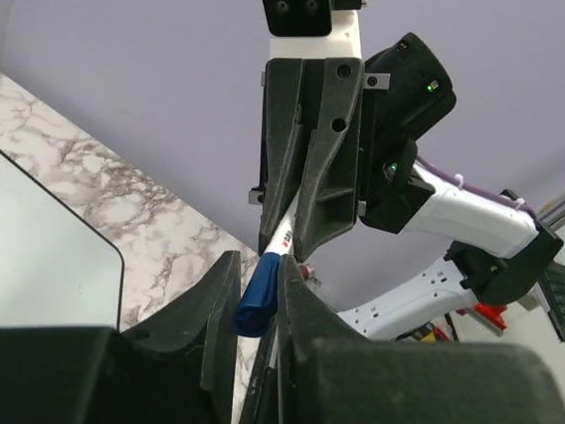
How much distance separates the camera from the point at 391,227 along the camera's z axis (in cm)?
37.5

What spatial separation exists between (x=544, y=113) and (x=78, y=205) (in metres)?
0.813

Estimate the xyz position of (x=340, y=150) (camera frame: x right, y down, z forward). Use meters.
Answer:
(0.034, -0.036, 0.232)

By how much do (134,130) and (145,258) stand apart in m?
0.301

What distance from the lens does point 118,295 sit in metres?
0.535

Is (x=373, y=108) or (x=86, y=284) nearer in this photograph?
(x=373, y=108)

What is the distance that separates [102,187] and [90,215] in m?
0.084

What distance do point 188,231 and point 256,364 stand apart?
0.289 meters

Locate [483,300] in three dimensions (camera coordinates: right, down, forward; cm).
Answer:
(25.8, 11.3, 50.2)

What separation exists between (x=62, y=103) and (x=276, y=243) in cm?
81.8

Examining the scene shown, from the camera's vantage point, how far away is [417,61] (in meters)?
0.295

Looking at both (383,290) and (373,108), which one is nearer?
(373,108)

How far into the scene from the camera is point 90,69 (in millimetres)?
758

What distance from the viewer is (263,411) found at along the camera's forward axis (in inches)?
22.80

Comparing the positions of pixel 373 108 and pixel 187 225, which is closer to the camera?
pixel 373 108

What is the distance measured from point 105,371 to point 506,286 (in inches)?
21.45

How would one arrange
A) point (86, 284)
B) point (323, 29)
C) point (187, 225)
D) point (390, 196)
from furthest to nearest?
point (187, 225), point (86, 284), point (390, 196), point (323, 29)

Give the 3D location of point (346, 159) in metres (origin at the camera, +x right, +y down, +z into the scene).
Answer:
(0.038, -0.031, 0.233)

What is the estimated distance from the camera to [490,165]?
738mm

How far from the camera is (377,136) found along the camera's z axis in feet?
1.060

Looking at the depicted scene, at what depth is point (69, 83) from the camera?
0.778 metres

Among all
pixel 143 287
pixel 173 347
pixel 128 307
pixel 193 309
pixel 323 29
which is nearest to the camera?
pixel 173 347

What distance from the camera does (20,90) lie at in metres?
0.751
